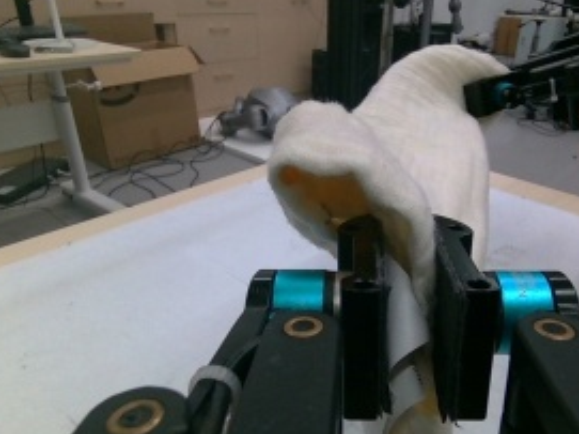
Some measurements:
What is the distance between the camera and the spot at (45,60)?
about 1.41 m
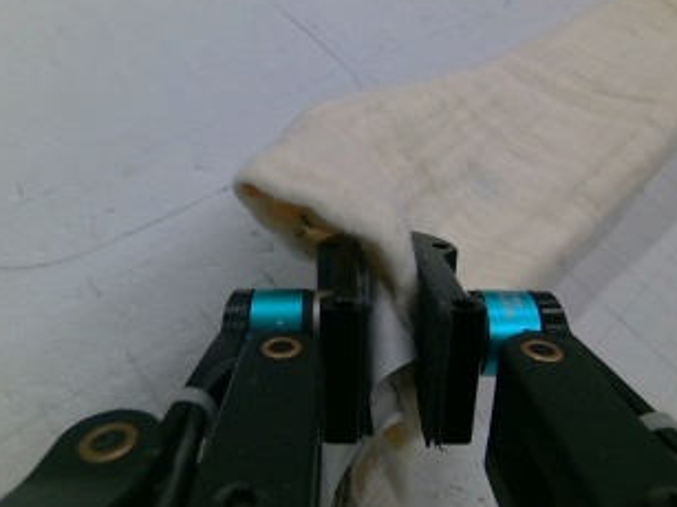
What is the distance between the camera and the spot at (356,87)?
about 0.19 m
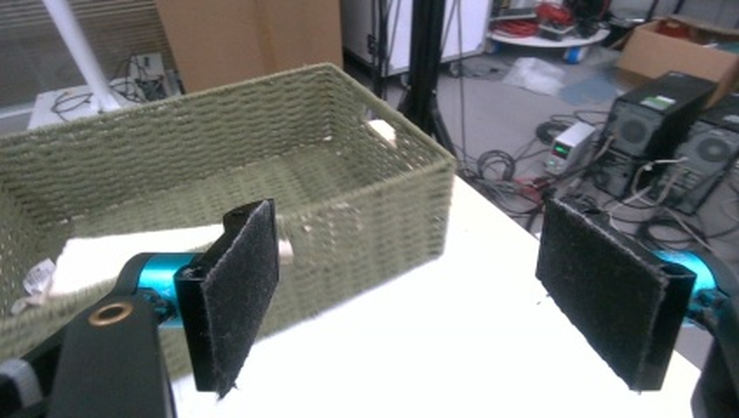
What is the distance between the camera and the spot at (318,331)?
about 0.34 m
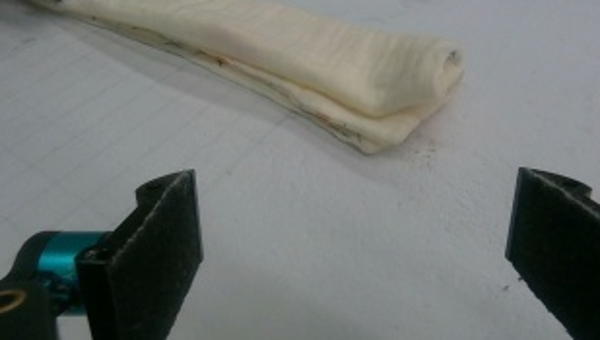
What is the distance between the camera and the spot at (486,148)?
about 0.20 m
